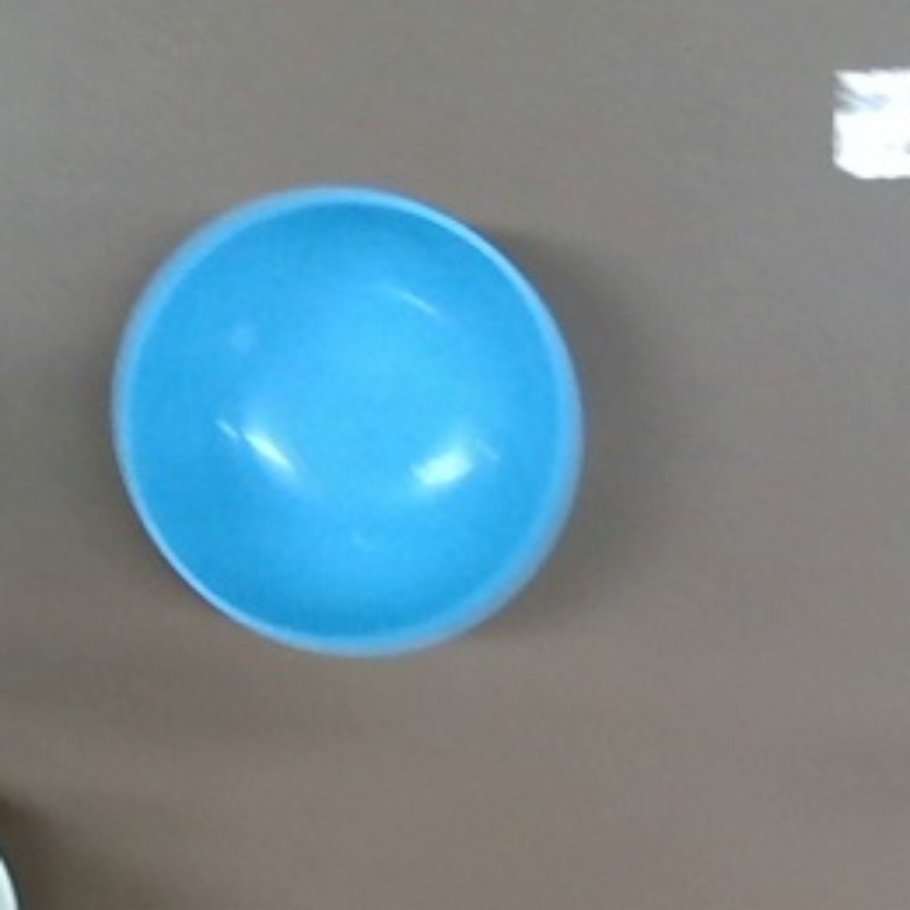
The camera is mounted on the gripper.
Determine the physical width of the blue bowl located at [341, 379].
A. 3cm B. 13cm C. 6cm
B
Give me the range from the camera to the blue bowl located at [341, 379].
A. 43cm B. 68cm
A
